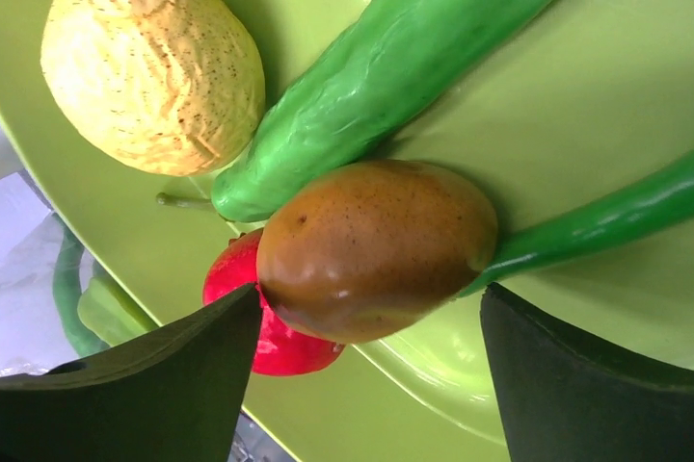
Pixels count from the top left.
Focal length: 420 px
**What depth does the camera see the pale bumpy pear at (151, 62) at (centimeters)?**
12.6 centimeters

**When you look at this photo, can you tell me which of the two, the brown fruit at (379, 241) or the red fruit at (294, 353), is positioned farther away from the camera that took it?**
the red fruit

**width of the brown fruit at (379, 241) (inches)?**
2.9 inches

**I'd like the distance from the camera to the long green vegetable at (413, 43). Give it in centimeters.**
10.2 centimeters

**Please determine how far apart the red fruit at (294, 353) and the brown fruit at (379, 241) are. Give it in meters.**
0.092 meters

